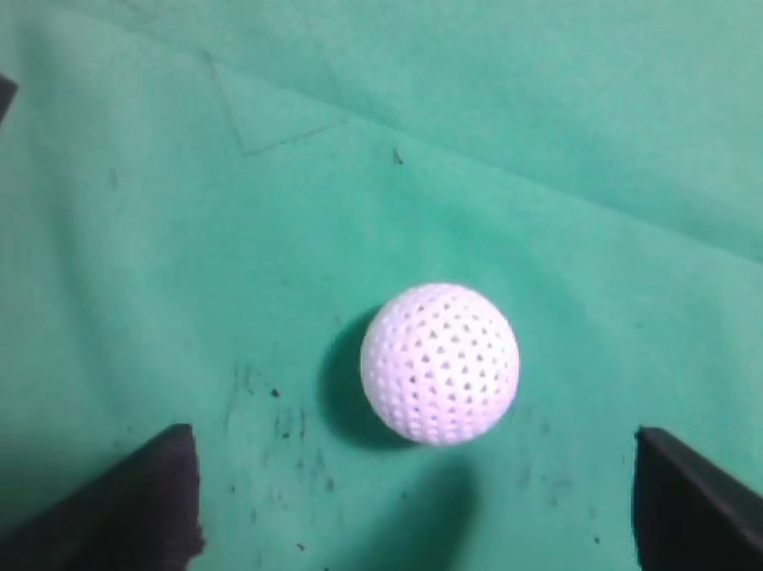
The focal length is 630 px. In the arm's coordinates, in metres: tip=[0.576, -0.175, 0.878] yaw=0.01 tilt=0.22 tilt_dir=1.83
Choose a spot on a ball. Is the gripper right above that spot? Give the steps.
Ball: pixel (441, 355)
Where the gripper would land: (414, 375)
Error right in the picture ≈ 0.006 m
Error up in the picture ≈ 0.005 m
Picture right, in the arm's axes = (cos(yaw), sin(yaw)) = (cos(0.01), sin(0.01)) = (1.000, 0.010)
Picture up, in the arm's axes = (-sin(yaw), cos(yaw)) = (-0.010, 1.000)
Move = error right × picture right + error up × picture up = 0.006 × (1.000, 0.010) + 0.005 × (-0.010, 1.000) = (0.006, 0.005) m
Target = tip + move = (0.576, -0.175) + (0.006, 0.005) = (0.582, -0.170) m
Distance to move = √(0.006² + 0.005²) = 0.008 m
Lined up (within 0.02 m)? 0.008 < 0.02, so yes
